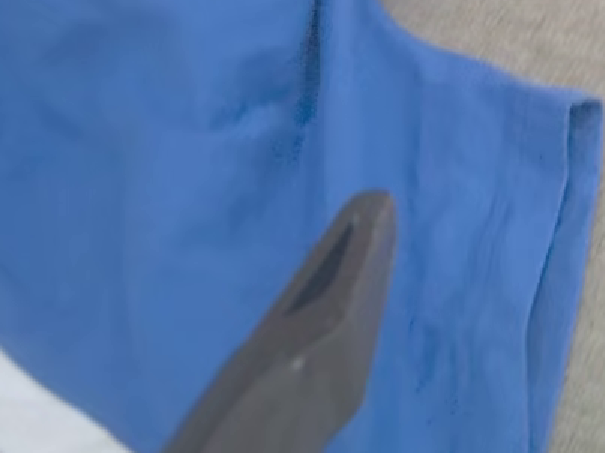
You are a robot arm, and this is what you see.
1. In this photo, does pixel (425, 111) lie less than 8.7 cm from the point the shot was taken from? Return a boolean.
False
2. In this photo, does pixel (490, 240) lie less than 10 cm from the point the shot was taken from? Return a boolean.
False
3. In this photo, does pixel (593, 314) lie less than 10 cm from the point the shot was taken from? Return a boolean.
False
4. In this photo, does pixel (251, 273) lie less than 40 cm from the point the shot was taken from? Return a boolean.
True
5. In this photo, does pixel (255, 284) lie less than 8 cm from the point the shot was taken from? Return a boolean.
False
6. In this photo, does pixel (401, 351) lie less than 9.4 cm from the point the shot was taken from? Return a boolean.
False
